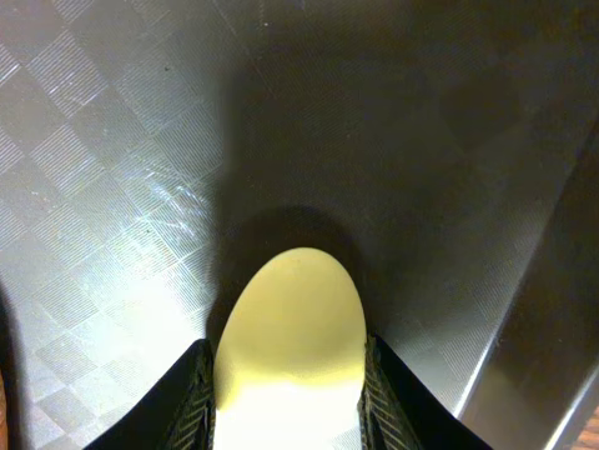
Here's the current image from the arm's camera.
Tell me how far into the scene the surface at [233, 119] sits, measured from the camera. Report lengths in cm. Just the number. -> 7.9
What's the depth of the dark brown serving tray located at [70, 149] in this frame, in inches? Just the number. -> 3.2
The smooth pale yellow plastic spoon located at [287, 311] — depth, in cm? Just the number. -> 8.8
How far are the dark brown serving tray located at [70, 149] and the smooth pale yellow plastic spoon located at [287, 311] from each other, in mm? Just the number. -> 57
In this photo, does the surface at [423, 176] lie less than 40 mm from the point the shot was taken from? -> no
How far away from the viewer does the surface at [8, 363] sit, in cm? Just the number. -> 10.2
